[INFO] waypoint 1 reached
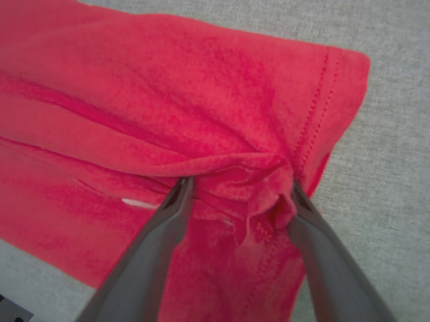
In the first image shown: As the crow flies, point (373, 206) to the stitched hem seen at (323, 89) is 5.5cm.
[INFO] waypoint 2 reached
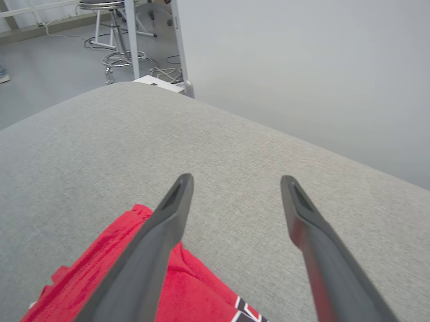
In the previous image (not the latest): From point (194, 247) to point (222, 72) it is 8.3cm.
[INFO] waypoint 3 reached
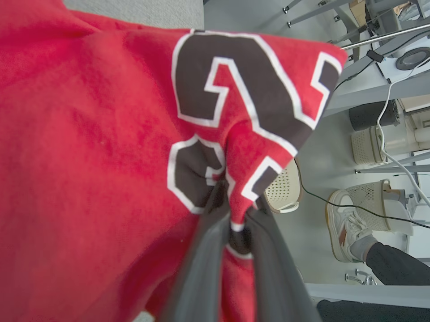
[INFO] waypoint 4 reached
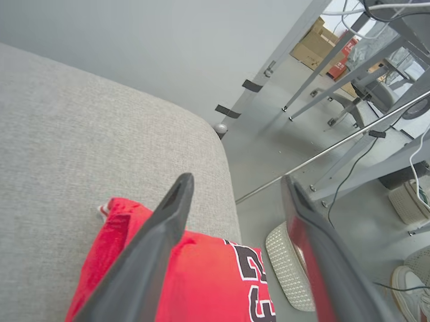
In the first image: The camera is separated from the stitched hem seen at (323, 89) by 8.6cm.
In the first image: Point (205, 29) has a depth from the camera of 9.8cm.
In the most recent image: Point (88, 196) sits 21.3cm from the camera.
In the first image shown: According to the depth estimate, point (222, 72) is 9.8cm from the camera.
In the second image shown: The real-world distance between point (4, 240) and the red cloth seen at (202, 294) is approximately 27.2cm.
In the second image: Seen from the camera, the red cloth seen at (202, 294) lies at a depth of 20.0cm.
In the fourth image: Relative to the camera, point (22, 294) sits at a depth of 15.3cm.
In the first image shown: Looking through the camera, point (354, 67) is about 8.6cm away.
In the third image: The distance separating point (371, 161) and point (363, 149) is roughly 14.5cm.
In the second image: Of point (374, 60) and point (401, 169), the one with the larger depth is point (401, 169).
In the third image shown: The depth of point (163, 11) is 21.9cm.
